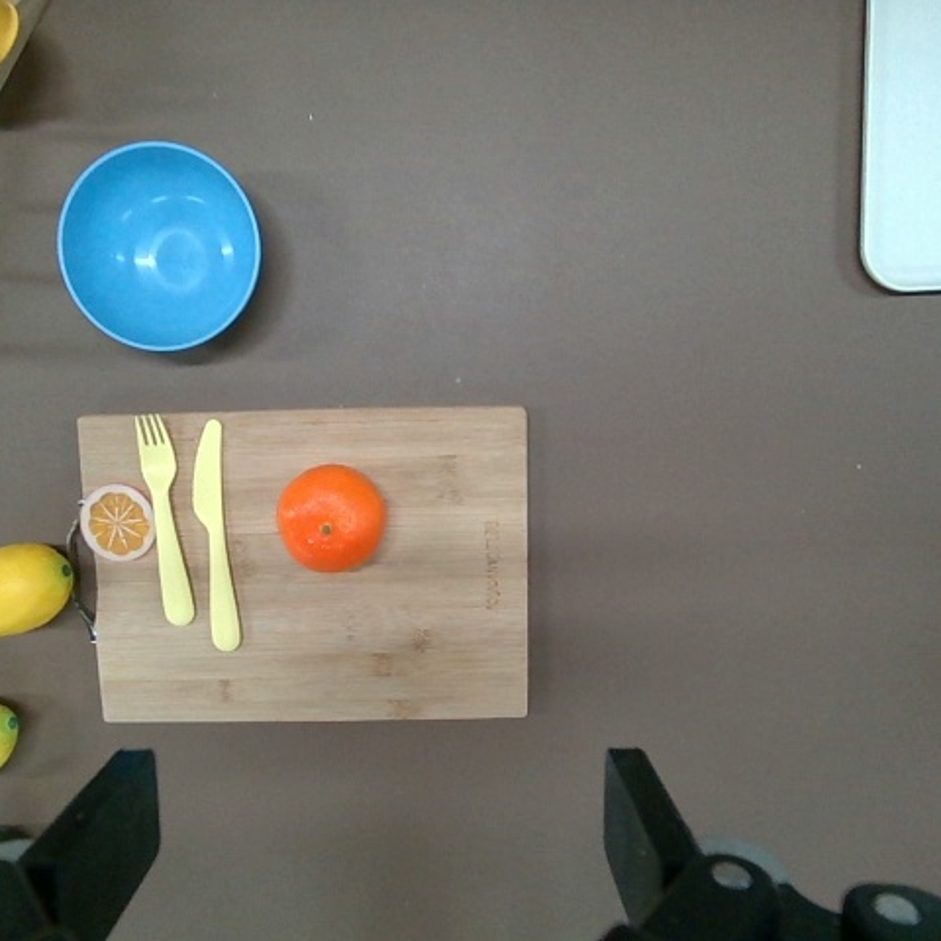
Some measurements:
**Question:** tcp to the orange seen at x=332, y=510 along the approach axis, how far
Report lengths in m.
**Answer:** 0.345 metres

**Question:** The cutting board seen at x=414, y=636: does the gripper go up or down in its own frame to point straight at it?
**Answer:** down

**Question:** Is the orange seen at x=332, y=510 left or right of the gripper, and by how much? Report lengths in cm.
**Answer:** left by 5.6 centimetres

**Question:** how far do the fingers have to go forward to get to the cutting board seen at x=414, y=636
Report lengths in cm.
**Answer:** 40.3 centimetres

